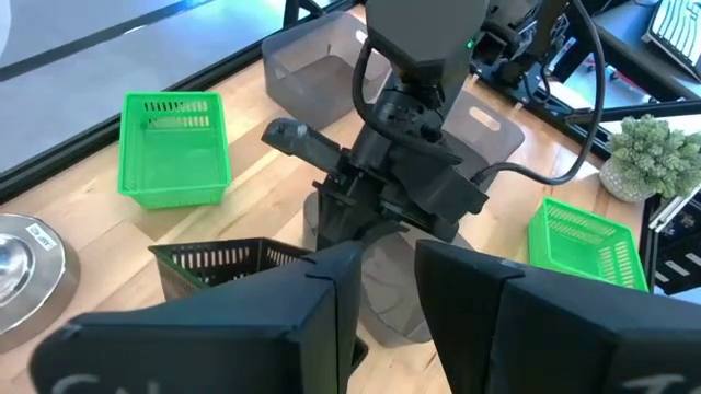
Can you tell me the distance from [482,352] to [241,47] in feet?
6.833

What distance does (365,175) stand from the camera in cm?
25.0

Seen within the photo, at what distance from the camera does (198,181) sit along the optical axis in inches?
17.61

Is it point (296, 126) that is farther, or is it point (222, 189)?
point (222, 189)

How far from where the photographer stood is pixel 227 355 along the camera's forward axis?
38mm

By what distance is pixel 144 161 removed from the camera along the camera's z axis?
440mm

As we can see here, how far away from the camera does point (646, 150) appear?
0.576 meters

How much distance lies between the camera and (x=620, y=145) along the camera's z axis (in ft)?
1.979

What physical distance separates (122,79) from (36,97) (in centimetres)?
31.2

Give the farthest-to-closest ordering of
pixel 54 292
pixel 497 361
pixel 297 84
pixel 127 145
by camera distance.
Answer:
pixel 297 84 > pixel 127 145 > pixel 54 292 > pixel 497 361

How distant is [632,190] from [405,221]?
1.886 ft

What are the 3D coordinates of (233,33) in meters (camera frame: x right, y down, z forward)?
(-0.649, -0.911, 1.916)

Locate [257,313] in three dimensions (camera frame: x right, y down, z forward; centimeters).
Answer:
(-1.2, 1.5, 4.6)

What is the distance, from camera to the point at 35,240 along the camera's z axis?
0.330 metres

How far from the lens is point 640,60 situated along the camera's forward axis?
86.5 centimetres

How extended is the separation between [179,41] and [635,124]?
1.920m

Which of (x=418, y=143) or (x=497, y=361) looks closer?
(x=497, y=361)

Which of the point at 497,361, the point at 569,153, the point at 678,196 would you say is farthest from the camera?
the point at 569,153

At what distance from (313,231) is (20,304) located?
268 millimetres

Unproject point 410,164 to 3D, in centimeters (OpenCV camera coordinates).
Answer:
(3.8, -2.4, 23.8)

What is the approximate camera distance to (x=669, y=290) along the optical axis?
78.8 centimetres

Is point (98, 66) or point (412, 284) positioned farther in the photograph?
point (98, 66)

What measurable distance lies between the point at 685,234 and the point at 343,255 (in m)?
0.926
